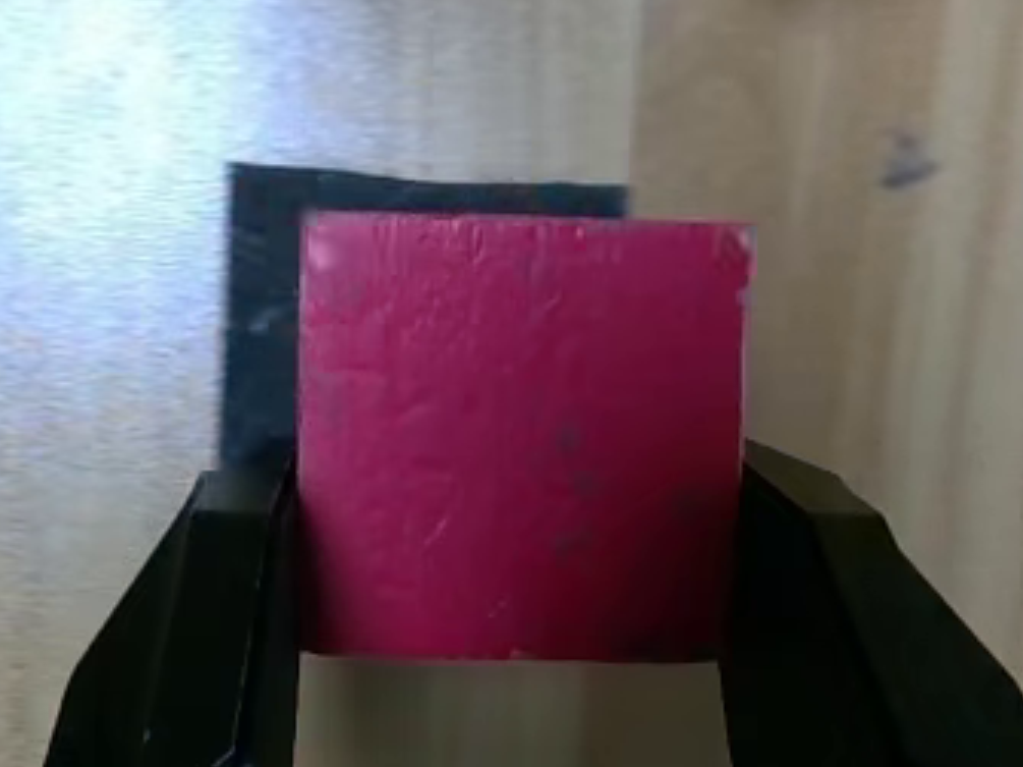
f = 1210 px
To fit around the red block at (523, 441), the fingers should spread 1.6 inches.
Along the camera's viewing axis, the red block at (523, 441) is 4.4 inches out.
